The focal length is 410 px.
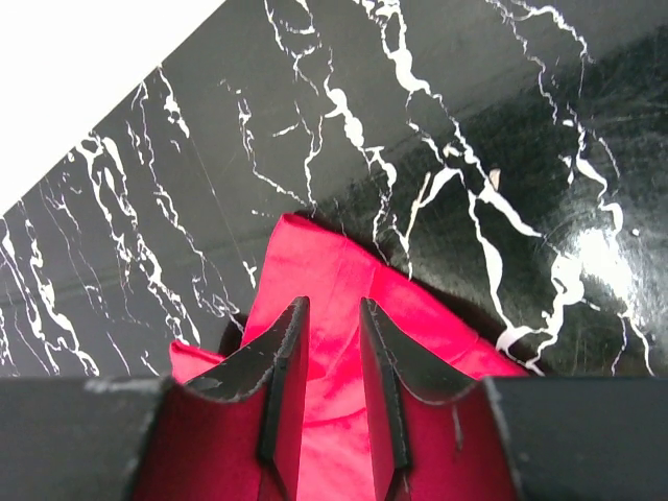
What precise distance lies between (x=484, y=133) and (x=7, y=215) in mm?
386

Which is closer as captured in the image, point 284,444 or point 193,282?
point 284,444

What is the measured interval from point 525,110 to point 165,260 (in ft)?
0.735

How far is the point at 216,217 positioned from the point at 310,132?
7.9cm

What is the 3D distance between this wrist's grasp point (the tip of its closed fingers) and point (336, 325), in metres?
0.063

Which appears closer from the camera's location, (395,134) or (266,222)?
(395,134)

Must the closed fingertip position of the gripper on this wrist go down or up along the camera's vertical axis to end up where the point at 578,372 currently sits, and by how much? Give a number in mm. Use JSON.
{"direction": "down", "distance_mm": 29}

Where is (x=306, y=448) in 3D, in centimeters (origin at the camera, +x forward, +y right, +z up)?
(24.2, -1.9, -11.5)

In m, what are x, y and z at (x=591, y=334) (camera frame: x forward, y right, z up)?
(0.162, 0.102, -0.032)

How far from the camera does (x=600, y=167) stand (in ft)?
0.488

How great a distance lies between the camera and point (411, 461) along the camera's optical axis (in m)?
0.060

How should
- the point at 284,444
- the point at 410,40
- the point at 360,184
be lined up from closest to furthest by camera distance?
the point at 284,444, the point at 410,40, the point at 360,184

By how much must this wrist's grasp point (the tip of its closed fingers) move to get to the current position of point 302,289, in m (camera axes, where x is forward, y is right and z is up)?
(0.064, -0.017, 0.001)

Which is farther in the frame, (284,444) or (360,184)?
(360,184)

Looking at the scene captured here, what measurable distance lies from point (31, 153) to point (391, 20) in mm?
279

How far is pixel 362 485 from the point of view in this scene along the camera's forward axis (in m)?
0.229

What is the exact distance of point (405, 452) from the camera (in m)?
0.061

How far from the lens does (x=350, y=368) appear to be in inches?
8.40

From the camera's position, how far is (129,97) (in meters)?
0.249

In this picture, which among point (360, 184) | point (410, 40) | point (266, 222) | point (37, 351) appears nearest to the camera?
point (410, 40)

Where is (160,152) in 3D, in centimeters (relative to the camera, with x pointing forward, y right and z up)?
(24.7, -10.8, 6.2)

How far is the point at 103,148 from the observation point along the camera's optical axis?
0.270 metres

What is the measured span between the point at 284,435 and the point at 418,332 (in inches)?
4.38

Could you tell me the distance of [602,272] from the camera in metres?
0.156

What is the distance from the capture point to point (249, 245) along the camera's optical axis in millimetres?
232

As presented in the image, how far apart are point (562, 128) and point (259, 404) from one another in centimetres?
14.9

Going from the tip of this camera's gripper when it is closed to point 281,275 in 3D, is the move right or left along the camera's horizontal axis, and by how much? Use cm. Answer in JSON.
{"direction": "left", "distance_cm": 2.8}
